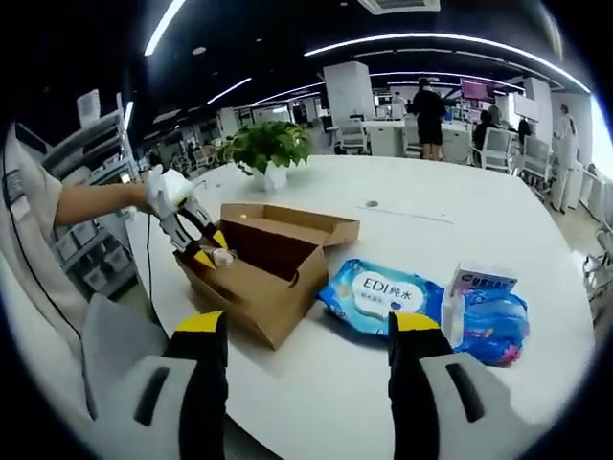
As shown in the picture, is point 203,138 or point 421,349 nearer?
point 421,349

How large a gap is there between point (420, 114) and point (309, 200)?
2427 mm

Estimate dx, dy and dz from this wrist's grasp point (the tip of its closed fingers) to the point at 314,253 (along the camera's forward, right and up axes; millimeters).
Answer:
(165, 0, 16)

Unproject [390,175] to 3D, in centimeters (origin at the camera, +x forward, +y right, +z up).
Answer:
(75.6, 33.9, 20.7)

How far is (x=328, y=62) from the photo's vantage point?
4067 mm

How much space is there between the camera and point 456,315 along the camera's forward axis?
0.626ft

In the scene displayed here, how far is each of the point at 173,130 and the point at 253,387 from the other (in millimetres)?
6716

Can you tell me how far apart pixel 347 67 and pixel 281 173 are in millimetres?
5274

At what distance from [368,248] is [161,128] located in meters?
6.666

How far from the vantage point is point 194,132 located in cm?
511.0

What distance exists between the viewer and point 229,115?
17.735 ft

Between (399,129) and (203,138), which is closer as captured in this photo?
(399,129)

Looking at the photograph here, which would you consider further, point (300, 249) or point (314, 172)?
point (314, 172)

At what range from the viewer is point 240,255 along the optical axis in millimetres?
472

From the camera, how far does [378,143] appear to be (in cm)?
280.9

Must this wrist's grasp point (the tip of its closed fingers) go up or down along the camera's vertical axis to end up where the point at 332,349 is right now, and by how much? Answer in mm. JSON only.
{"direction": "down", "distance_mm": 116}

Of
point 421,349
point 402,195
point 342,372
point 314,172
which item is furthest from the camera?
point 314,172

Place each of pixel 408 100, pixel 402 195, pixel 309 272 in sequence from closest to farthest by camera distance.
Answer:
pixel 309 272 < pixel 402 195 < pixel 408 100

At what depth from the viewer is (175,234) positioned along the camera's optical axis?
0.295m

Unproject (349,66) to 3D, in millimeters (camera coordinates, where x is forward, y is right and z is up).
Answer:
(4021, 1114, 4232)

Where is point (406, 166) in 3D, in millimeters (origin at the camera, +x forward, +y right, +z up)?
(832, 465, 282)

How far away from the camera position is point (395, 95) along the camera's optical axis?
4692mm

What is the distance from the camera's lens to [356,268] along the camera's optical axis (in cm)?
31.8

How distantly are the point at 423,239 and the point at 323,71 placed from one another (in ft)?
19.604

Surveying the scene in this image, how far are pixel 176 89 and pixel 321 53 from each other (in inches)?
134.85

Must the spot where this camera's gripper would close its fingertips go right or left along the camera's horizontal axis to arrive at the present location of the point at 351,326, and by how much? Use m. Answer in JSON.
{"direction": "right", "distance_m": 0.048}

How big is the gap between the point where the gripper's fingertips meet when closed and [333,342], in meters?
0.168
